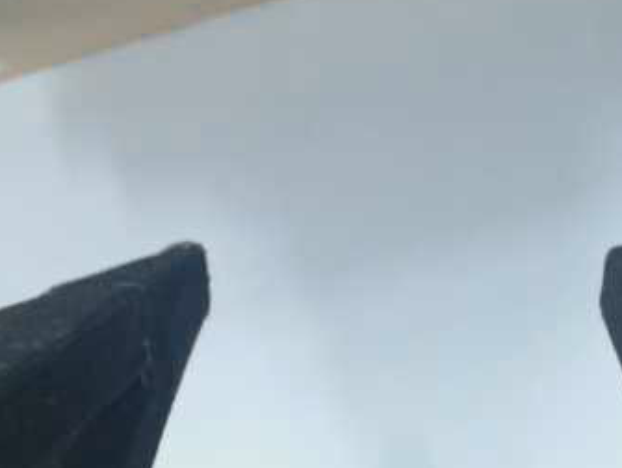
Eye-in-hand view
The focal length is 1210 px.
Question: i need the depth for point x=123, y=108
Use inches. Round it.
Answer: 10 in

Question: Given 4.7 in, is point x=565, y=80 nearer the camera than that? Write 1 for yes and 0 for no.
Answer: 0

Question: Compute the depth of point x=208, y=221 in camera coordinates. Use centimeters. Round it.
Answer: 25 cm

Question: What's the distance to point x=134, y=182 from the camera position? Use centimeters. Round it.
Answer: 24 cm

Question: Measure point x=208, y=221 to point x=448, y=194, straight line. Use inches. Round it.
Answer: 2 in

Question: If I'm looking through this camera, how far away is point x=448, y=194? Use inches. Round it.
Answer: 10 in

